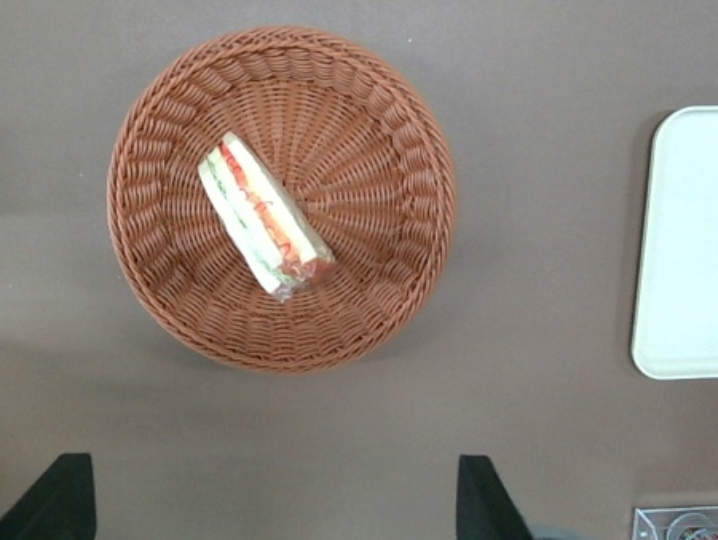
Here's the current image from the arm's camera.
Give the depth of the sandwich at [264, 213] relative to the camera. Measure in cm. Answer in JSON.
Answer: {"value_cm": 47.8}
Camera-to-basket at [163, 297] range (cm)? Answer in JSON.
Answer: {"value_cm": 53.9}
Range to the spot at [699, 181] (cm)? Answer in JSON.
Answer: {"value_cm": 59.8}
What distance is the spot at [372, 261] from the camera at (cm)? Answer in JSON.
Answer: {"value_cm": 57.9}
Compute the depth of the spot at [109, 107] in camera coordinates. Measure in cm. Answer in JSON.
Answer: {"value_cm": 53.8}
Tell me if the spot at [337, 232] is beyond 26 cm from the camera. Answer in JSON.
Answer: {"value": true}
Let me check the distance from the spot at [109, 107] to the basket at [163, 297]. Measure in cm. Answer in JSON.
Answer: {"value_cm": 17.6}
